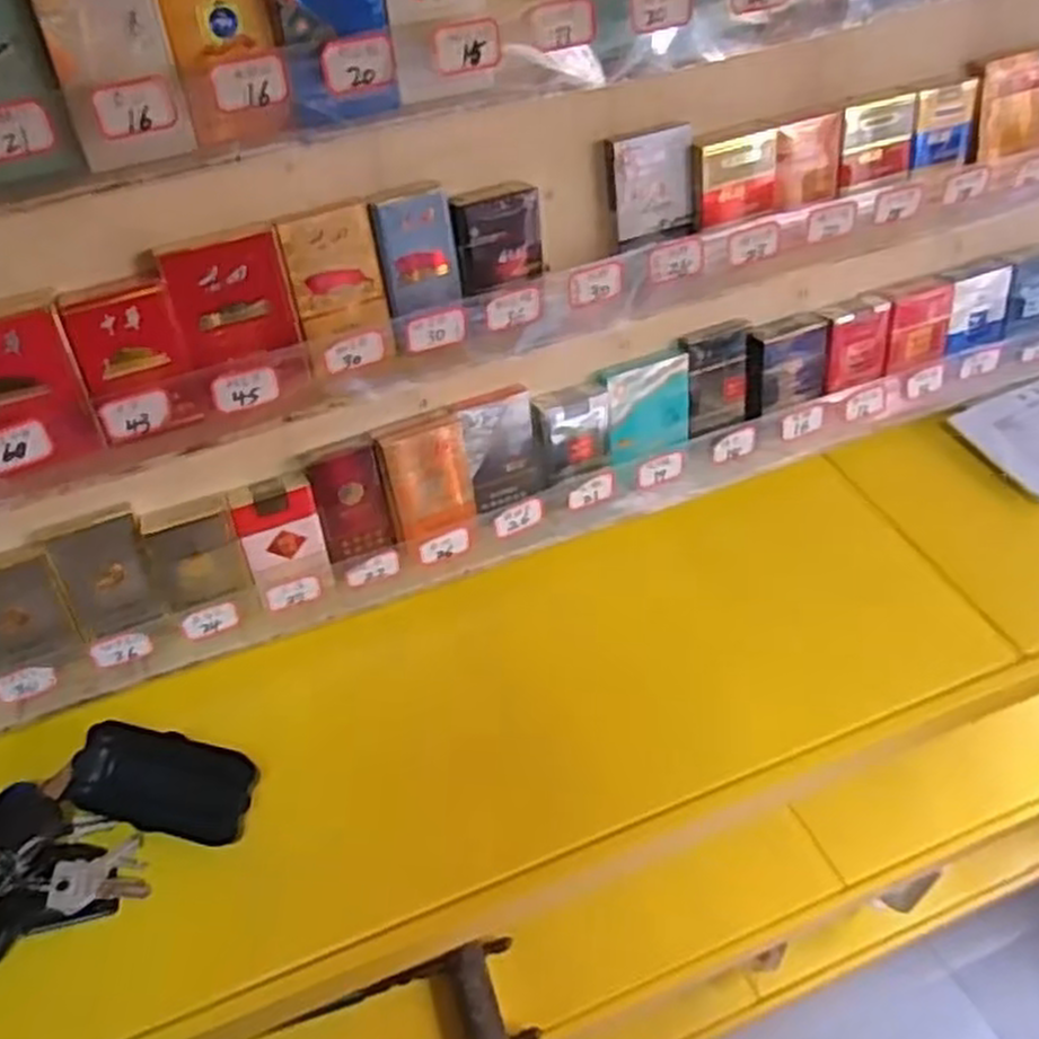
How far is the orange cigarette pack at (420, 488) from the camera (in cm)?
59.0
